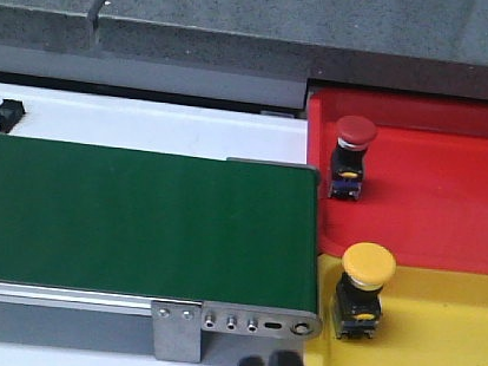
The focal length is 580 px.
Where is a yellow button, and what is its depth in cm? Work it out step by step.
Pixel: (369, 263)
Opposite edges: (345, 252), (392, 275)
Size in the image = sqrt((392 - 345)^2 + (275 - 252)^2) = 52 px
Physical size ≈ 3.6 cm
Depth = focal length * physical size / size in the image = 580 * 3.6 / 52 = 40.2 cm
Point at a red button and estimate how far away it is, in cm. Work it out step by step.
Pixel: (356, 130)
Opposite edges: (337, 131), (376, 131)
Size in the image = 376 - 337 = 39 px
Physical size ≈ 3.5 cm
Depth = focal length * physical size / size in the image = 580 * 3.5 / 39 = 52.1 cm
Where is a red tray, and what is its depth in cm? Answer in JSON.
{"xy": [476, 187], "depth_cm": 59.3}
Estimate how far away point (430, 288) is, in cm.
47.9
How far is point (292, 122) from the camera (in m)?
0.656
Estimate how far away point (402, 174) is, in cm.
59.8
